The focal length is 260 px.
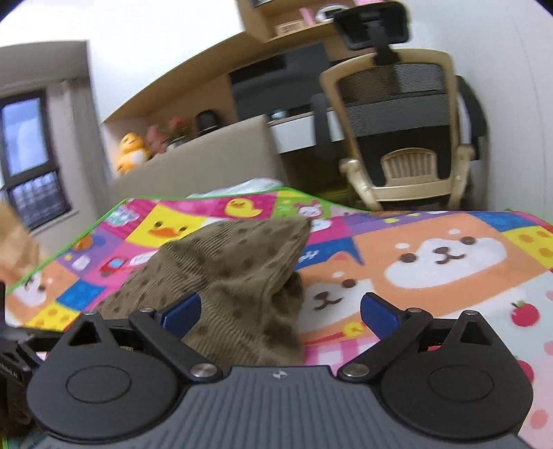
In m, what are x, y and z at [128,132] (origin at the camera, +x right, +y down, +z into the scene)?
(-1.339, -0.921, 1.853)

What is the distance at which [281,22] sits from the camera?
4.564ft

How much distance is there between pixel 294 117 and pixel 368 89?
568mm

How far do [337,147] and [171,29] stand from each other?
1.432 m

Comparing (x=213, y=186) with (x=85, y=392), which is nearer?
(x=85, y=392)

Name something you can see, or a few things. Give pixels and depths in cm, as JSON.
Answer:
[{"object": "beige headboard", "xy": [194, 165], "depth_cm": 142.5}, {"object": "beige office chair", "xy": [408, 137], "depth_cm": 79.6}]

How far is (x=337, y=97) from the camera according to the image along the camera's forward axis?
0.784m

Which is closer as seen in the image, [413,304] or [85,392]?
[85,392]

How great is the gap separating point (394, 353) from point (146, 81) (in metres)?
1.988

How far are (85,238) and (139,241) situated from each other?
0.162m

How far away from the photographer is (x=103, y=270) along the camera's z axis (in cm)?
50.5

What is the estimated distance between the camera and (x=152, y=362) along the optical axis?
0.056 m

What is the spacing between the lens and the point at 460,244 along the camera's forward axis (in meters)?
0.277

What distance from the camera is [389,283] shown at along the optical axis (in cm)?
25.8

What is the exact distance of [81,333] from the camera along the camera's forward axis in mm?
67

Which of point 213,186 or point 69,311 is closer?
point 69,311

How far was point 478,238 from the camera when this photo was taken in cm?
27.3

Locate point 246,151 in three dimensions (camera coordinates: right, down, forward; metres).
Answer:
(-0.186, -0.453, 1.304)
